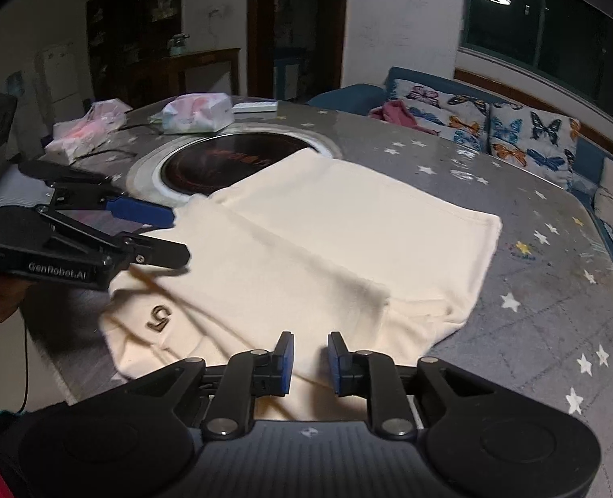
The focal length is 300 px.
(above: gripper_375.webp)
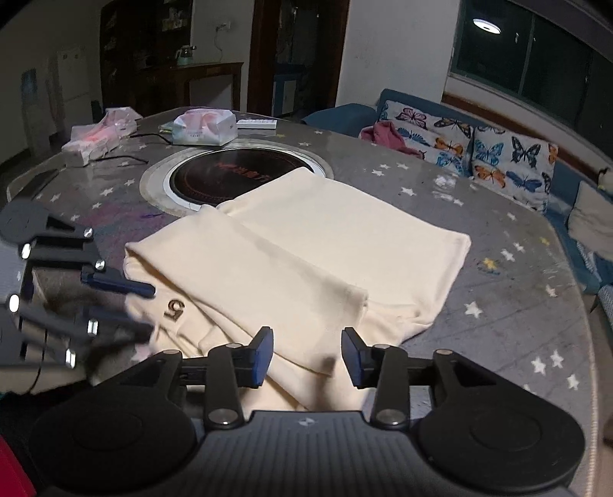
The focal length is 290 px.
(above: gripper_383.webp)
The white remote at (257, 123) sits 62.0 centimetres from the camera.
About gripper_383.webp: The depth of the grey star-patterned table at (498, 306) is 26.5 centimetres.
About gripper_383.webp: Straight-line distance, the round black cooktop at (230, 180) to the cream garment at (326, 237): 20.3 centimetres.
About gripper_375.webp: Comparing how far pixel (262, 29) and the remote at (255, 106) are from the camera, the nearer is the remote at (255, 106).
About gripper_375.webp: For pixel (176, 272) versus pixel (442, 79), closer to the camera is pixel (176, 272).
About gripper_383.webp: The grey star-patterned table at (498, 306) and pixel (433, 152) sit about 152.3 centimetres from each other.
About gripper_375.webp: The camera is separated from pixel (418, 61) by 159.5 centimetres.
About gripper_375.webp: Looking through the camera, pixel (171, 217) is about 22.0 centimetres away.
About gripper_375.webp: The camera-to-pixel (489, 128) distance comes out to 143.8 centimetres.
